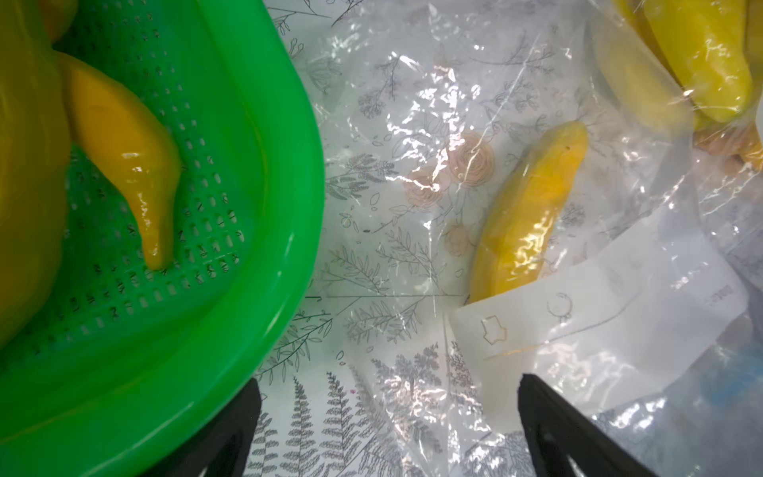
Q1. From the wrist camera's view, if the gripper slides left, is it moving away from or toward the yellow banana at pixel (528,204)?
A1. Away from.

Q2. When listing objects in order starting from the image's left edge, does the yellow banana come before or after the gripper?
A2. After.

Q3. Suppose you stand behind the camera facing the same way. Which shoulder, right or left, is the basket at pixel (139,348) closer to?
A3. Left.

